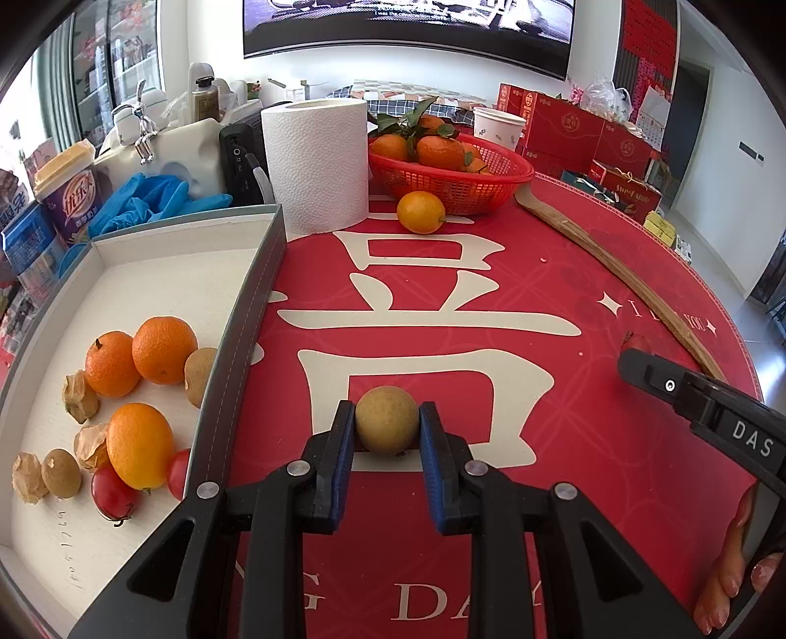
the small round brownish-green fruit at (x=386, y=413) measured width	2.3 cm
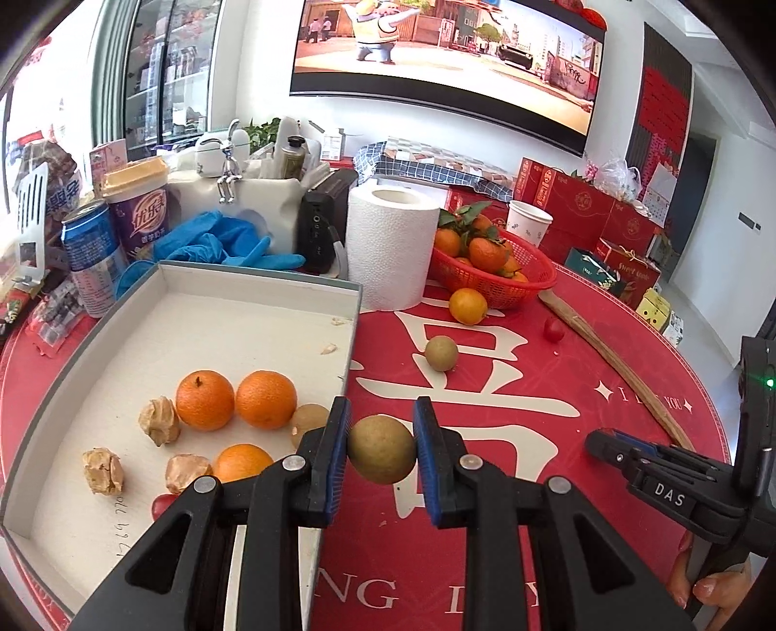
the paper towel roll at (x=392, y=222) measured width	7.5 cm
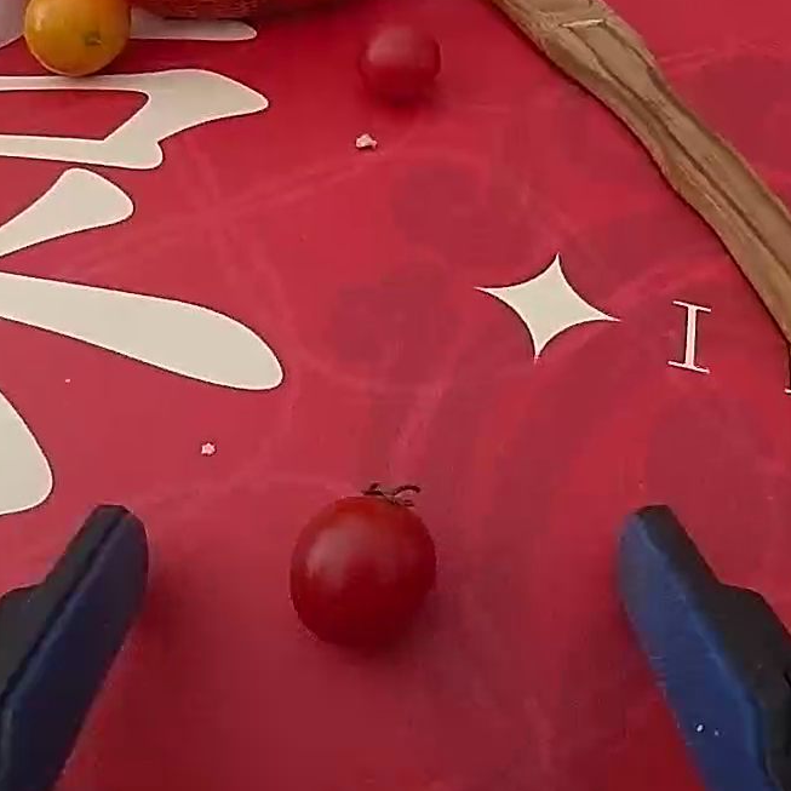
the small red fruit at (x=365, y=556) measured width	2.2 cm
